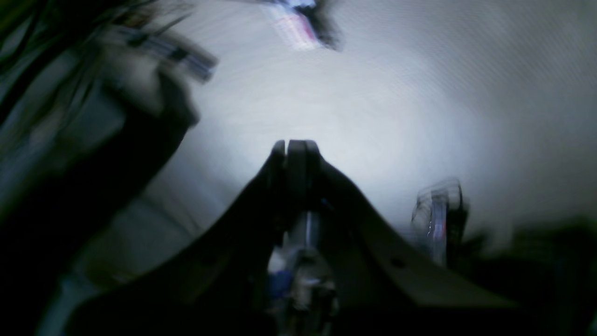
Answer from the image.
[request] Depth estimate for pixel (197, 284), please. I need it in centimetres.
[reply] Pixel (197, 284) sits about 5.1cm away.
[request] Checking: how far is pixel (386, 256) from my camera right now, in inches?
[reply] I'd estimate 2.4in.
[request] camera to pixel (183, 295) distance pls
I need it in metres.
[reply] 0.048m, roughly.
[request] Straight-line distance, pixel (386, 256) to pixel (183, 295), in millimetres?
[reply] approx 44mm
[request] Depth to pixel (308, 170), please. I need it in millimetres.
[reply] Around 94mm.
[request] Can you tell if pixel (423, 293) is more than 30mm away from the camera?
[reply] Yes.
